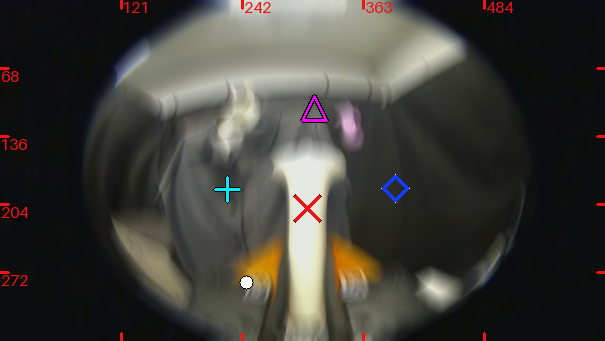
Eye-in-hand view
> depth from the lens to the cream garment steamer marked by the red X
14.0 cm
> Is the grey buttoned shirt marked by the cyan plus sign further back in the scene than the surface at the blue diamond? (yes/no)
no
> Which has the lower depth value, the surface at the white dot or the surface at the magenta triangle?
the surface at the white dot
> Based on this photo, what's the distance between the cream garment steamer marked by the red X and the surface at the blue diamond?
109.2 cm
